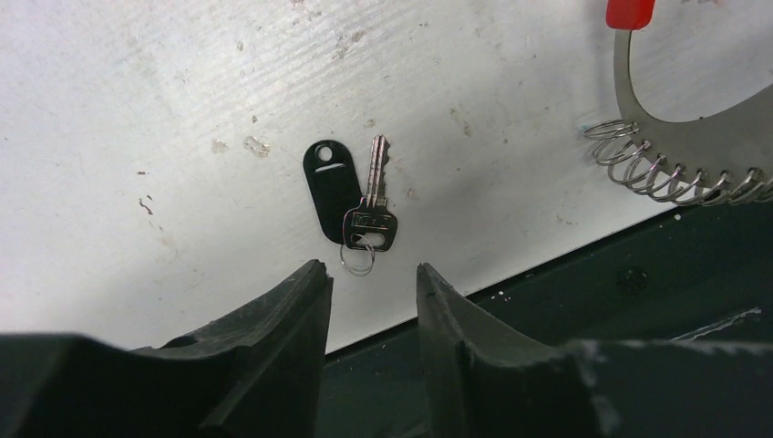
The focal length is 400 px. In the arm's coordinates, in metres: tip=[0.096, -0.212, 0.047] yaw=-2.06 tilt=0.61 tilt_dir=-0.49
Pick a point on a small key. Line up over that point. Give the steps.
Small key: pixel (368, 218)
Where the gripper would land: (374, 238)
Offset right in the picture ≈ -0.003 m
Offset up in the picture ≈ 0.010 m
Picture right, in the arm's axes = (cos(yaw), sin(yaw)) = (cos(-2.06), sin(-2.06)) = (-0.470, -0.883)
Picture up, in the arm's axes = (-sin(yaw), cos(yaw)) = (0.883, -0.470)
Move = offset right × picture right + offset up × picture up = -0.003 × (-0.470, -0.883) + 0.010 × (0.883, -0.470) = (0.010, -0.002) m
Target = tip + move = (0.096, -0.212) + (0.010, -0.002) = (0.106, -0.214) m
Distance to move = √(0.010² + (-0.002)²) = 0.010 m
Already lined up (within 0.02 m)? 0.010 < 0.02, so yes
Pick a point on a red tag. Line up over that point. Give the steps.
Red tag: pixel (632, 20)
Where the gripper would land: (374, 238)
Offset right in the picture ≈ 0.093 m
Offset up in the picture ≈ 0.089 m
Picture right, in the arm's axes = (cos(yaw), sin(yaw)) = (cos(-2.06), sin(-2.06)) = (-0.470, -0.883)
Picture up, in the arm's axes = (-sin(yaw), cos(yaw)) = (0.883, -0.470)
Move = offset right × picture right + offset up × picture up = 0.093 × (-0.470, -0.883) + 0.089 × (0.883, -0.470) = (0.035, -0.124) m
Target = tip + move = (0.096, -0.212) + (0.035, -0.124) = (0.131, -0.336) m
Distance to move = √(0.035² + (-0.124)²) = 0.129 m
Already lined up (within 0.02 m)? 0.129 ≥ 0.02, so no
